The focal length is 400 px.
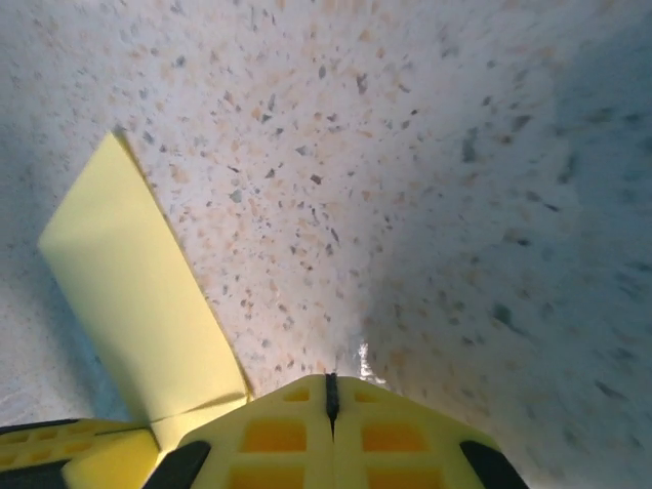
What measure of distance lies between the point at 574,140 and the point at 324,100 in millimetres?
48

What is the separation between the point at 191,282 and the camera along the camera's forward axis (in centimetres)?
13.1

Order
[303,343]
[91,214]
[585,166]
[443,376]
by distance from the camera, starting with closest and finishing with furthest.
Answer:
[585,166] < [443,376] < [303,343] < [91,214]

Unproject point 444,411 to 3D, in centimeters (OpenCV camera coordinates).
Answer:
(2.6, 3.7, 8.8)

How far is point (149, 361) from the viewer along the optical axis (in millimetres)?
163

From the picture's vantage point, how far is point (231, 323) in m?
0.12

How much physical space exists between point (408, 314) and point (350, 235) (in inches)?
0.85

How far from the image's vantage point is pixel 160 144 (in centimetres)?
12.2

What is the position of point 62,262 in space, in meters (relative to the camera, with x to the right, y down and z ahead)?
(-0.124, 0.009, 0.188)

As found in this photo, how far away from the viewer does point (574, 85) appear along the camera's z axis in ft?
0.20

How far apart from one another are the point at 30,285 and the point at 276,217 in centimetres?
19.4

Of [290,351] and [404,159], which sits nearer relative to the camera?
[404,159]

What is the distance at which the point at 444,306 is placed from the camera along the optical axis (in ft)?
0.27

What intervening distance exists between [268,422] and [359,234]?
4.3cm

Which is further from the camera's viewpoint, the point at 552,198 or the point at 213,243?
the point at 213,243

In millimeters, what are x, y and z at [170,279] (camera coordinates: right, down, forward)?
(-53, 12, 138)

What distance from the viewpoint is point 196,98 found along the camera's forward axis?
0.355 feet

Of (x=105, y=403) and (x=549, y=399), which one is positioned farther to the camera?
(x=105, y=403)

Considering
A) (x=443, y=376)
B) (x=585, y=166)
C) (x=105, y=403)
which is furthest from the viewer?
(x=105, y=403)

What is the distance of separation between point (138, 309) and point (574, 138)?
0.499 feet

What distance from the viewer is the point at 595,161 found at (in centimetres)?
6.1

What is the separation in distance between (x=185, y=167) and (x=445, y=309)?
84 millimetres

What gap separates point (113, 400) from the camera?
0.20 meters
